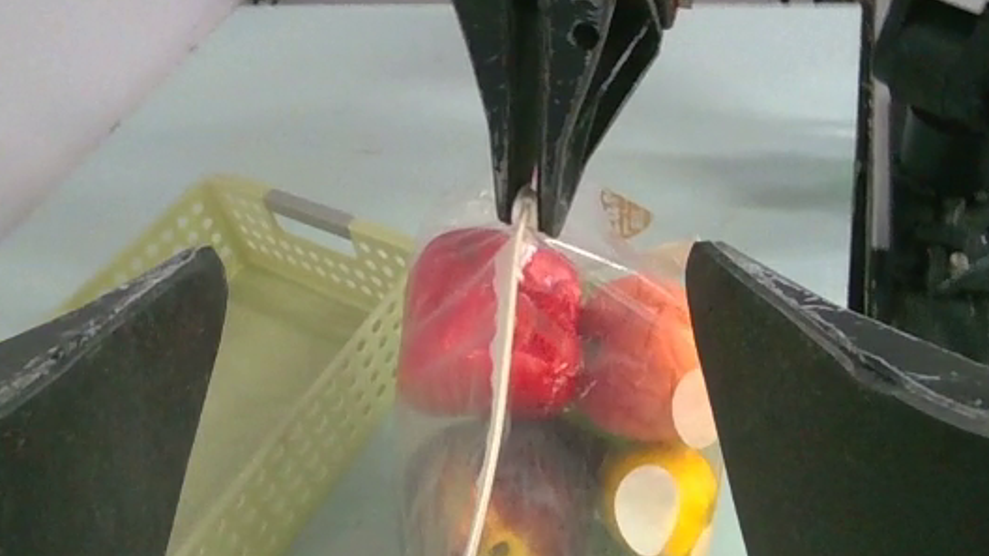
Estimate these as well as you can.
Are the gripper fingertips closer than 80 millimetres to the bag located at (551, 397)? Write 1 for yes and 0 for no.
0
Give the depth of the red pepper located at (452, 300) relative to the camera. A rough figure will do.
276 millimetres
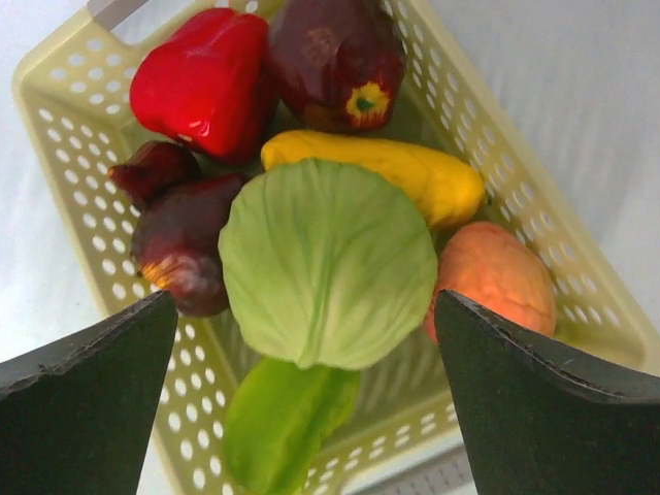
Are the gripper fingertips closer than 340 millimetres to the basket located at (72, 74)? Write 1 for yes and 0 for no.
1
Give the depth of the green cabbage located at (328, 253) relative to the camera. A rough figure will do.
169 millimetres
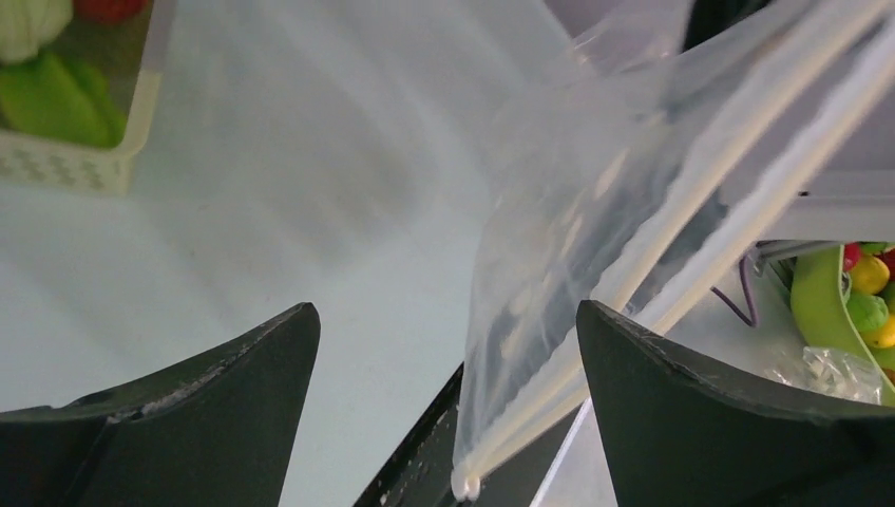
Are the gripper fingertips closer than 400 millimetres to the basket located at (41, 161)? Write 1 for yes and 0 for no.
1
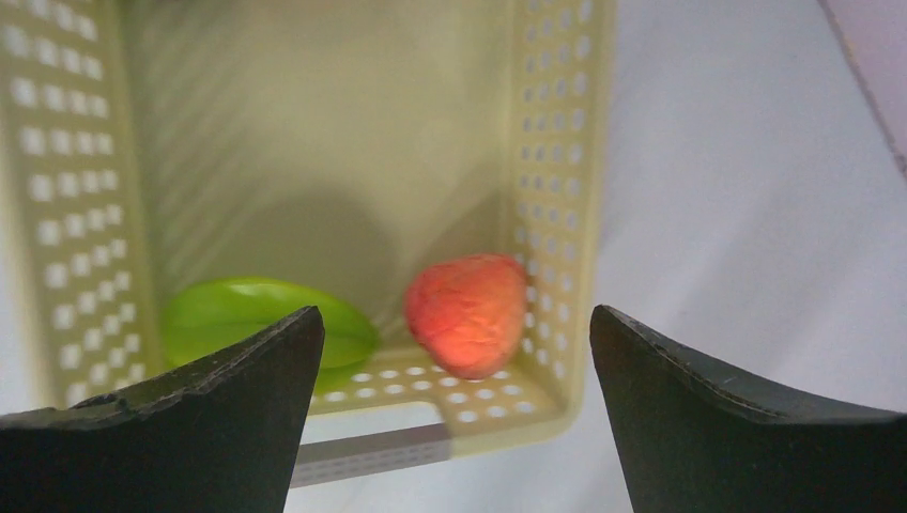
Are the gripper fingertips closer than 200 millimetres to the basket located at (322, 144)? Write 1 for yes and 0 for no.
1
